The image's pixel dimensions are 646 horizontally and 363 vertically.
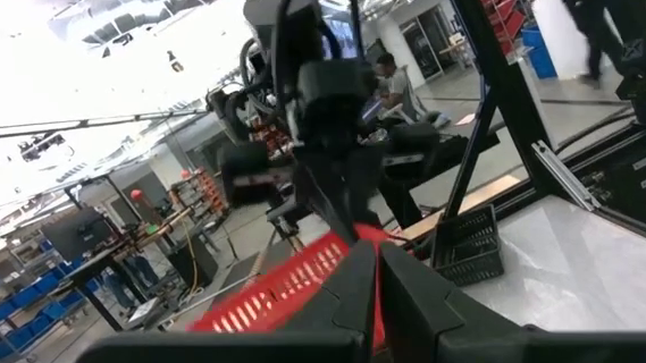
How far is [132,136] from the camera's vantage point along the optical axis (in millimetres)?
4886

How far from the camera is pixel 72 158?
4.671 m

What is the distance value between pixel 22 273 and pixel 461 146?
5.084 m

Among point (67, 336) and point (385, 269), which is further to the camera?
point (67, 336)

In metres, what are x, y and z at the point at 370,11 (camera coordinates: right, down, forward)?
(0.610, -2.159, 4.698)

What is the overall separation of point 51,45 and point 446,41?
174.36 inches

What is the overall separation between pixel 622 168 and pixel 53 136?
5452 mm

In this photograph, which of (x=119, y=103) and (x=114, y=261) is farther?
(x=119, y=103)

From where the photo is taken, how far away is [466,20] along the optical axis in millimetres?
632

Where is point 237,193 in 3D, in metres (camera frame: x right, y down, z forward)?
(-0.070, 0.010, 0.306)

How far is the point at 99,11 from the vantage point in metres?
3.852

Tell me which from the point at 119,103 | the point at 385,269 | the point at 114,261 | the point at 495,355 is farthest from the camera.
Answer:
the point at 119,103

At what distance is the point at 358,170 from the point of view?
0.299m

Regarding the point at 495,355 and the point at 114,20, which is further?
the point at 114,20

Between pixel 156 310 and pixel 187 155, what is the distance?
81.55 inches

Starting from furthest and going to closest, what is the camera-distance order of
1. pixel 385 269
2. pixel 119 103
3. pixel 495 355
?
pixel 119 103 → pixel 385 269 → pixel 495 355

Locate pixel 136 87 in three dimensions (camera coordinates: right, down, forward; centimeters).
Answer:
(-228.6, -114.9, 465.3)

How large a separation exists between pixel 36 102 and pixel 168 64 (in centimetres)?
144.9

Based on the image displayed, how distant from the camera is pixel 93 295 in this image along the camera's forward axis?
3.728 m

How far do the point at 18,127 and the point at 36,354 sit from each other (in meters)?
2.515

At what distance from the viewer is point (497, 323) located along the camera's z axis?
0.192ft

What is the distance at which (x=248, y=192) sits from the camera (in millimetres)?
309

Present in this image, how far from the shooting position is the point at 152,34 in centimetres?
455.1
